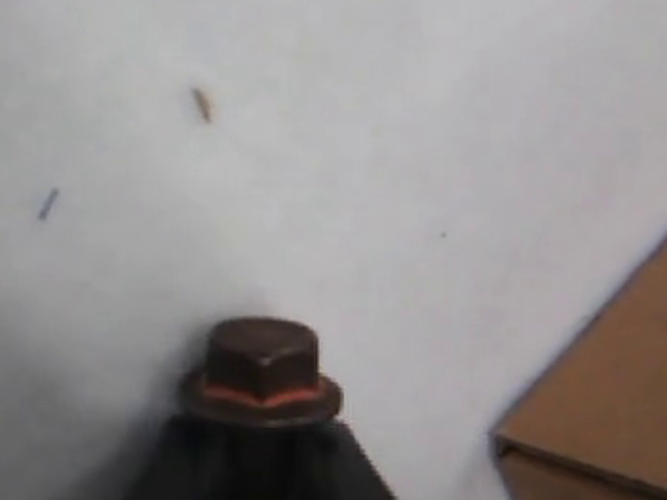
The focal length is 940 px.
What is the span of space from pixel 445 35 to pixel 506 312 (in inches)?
1.88

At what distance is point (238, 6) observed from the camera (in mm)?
119

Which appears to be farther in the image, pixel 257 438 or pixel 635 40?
pixel 635 40

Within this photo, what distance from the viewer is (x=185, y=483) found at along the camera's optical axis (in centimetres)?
9.6

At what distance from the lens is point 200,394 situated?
112 mm

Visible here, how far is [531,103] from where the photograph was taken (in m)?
0.16

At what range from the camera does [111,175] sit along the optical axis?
0.11 metres

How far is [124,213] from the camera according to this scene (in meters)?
0.11

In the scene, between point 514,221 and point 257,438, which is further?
point 514,221

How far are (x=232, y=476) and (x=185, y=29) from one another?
0.179 ft

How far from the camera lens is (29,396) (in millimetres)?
106

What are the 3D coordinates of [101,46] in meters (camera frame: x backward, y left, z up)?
(-0.107, 0.027, 0.024)

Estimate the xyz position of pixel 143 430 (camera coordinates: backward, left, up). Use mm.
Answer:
(-117, 24, -23)

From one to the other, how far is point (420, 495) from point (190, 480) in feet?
0.21

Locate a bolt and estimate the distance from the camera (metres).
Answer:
(263,375), 0.109 metres

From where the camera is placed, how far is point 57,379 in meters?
0.11

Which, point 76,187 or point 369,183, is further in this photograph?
point 369,183

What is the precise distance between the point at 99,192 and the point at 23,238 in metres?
0.01
